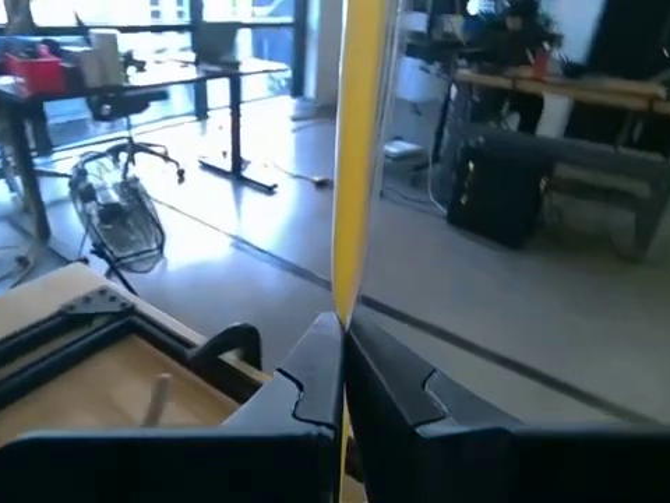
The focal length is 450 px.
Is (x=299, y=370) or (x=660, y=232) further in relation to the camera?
(x=660, y=232)

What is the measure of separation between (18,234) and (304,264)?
148.2cm

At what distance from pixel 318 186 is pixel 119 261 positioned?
1.568 metres

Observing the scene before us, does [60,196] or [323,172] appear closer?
[60,196]

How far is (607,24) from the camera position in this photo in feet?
9.378

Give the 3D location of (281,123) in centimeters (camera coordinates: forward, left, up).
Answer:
(431.0, 52.0, 121.9)

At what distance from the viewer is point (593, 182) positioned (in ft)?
9.019

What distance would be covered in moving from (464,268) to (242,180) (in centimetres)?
160.9

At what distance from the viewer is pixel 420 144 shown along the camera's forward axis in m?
3.476

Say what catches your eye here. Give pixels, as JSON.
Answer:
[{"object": "yellow utensil", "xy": [355, 155]}]

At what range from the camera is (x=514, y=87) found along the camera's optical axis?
2.453 meters

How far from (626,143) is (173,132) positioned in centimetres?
323.8

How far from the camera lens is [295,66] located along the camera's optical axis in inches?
194.15

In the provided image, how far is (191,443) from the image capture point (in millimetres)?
34

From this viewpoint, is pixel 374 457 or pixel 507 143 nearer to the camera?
pixel 374 457

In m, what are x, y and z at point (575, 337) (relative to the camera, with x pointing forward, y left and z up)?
(1.901, -0.970, -0.348)

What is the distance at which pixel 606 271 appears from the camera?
2392 mm

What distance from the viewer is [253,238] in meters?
2.391
